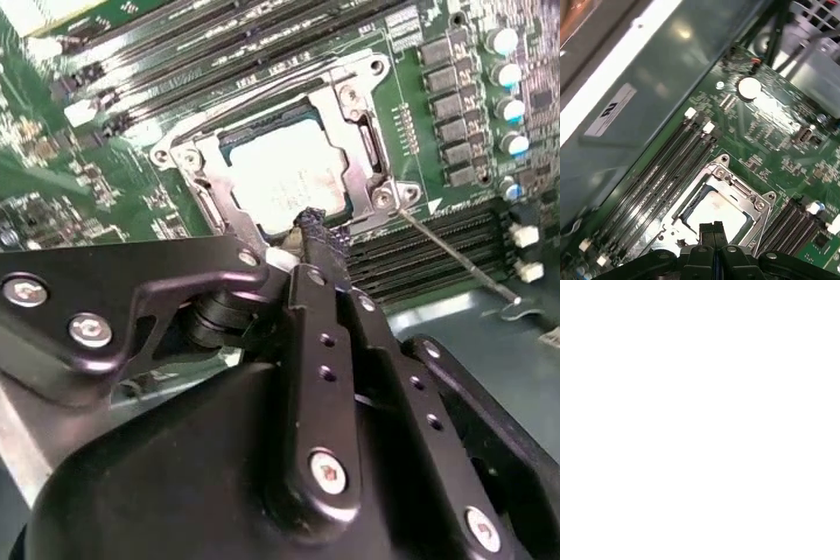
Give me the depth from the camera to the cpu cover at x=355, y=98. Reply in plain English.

The cpu cover at x=355, y=98 has a depth from the camera of 17.6 cm.

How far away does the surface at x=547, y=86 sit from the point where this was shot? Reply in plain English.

From the look of it, the surface at x=547, y=86 is 17.9 cm from the camera.

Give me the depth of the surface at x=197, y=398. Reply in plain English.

In this image, the depth of the surface at x=197, y=398 is roughly 7.3 cm.

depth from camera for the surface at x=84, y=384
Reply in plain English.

The surface at x=84, y=384 has a depth from the camera of 6.7 cm.

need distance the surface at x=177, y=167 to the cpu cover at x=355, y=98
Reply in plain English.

The 3D distance between the surface at x=177, y=167 and the cpu cover at x=355, y=98 comes to 7.7 cm.

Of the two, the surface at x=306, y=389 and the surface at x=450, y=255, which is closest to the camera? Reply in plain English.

In the depth comparison of the surface at x=306, y=389 and the surface at x=450, y=255, the closer one is the surface at x=306, y=389.

